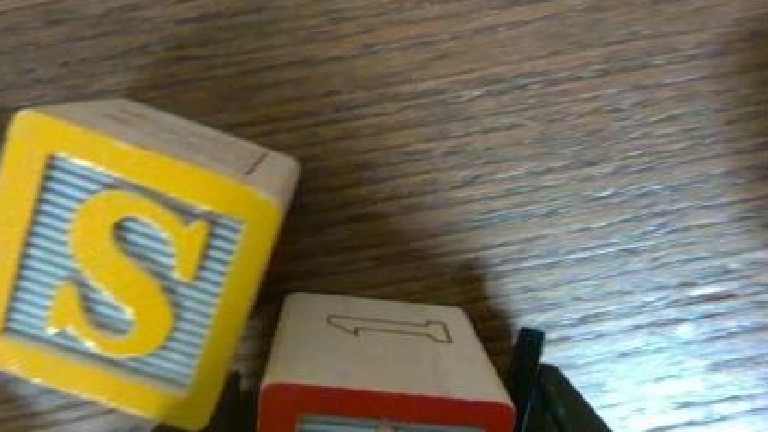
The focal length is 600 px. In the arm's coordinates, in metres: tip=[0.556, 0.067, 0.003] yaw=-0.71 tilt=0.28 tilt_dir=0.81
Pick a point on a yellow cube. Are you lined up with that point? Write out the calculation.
Yellow cube: pixel (139, 202)
Going straight down, the gripper lands at: (344, 404)
Error right in the image: about -0.022 m
Error up in the image: about 0.036 m
Image right, in the arm's axes = (cos(yaw), sin(yaw)) = (cos(-0.71), sin(-0.71)) = (0.758, -0.652)
Image up, in the arm's axes = (-sin(yaw), cos(yaw)) = (0.652, 0.758)
Move = error right * image right + error up * image up = -0.022 * (0.758, -0.652) + 0.036 * (0.652, 0.758) = (0.007, 0.042) m
New position = tip + move = (0.556, 0.067) + (0.007, 0.042) = (0.563, 0.109) m
Length of the move = sqrt(0.007^2 + 0.042^2) = 0.043 m
Lined up (within 0.02 m)? 0.043 >= 0.02, so no
